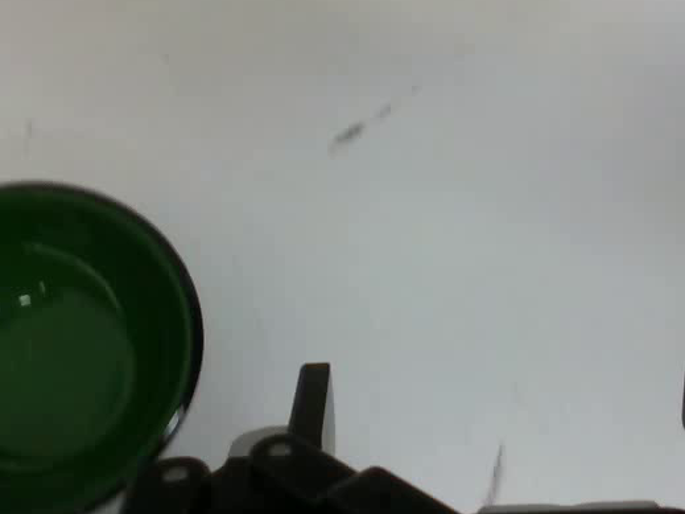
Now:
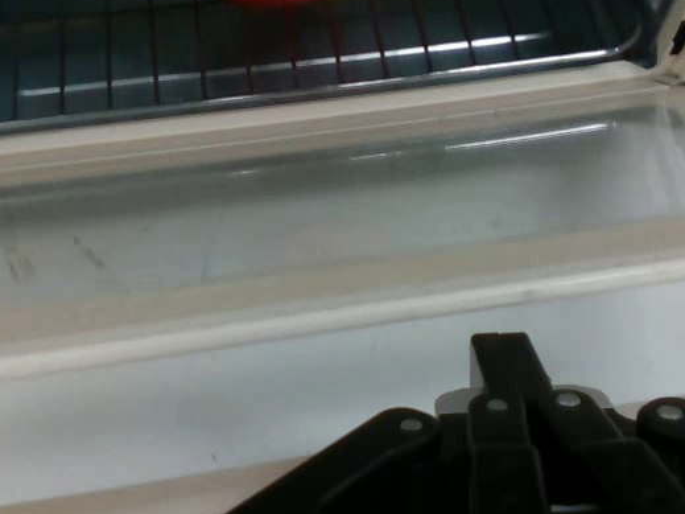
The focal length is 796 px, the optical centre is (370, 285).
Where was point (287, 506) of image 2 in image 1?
on the gripper
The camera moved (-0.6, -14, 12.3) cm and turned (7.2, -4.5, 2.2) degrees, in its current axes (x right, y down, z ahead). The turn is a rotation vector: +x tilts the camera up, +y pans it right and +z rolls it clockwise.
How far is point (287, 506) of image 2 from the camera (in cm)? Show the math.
Match in image 1: it moves with the camera, so can't triangulate
Estimated depth: about 12.0 cm
